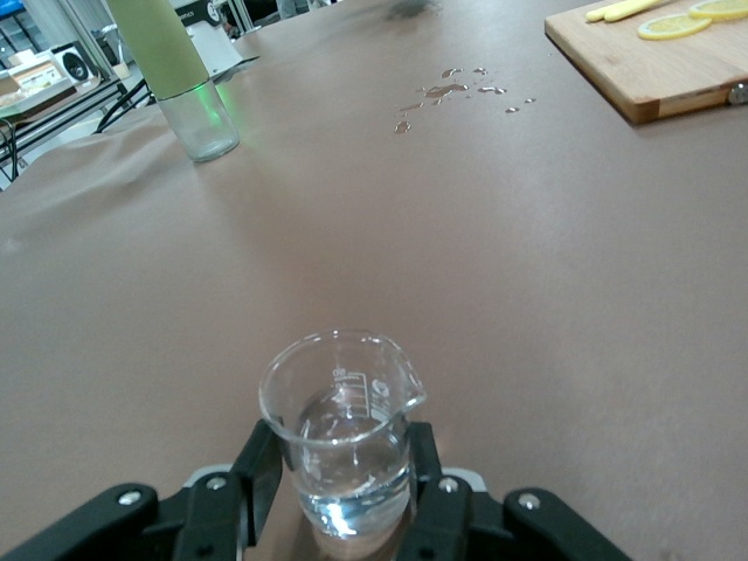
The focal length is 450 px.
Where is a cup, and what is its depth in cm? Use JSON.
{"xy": [339, 392], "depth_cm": 16.9}
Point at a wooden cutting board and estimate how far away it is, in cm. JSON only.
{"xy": [652, 81], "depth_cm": 34.5}
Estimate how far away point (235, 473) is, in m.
0.122
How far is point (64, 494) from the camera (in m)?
0.217
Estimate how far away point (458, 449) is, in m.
0.179
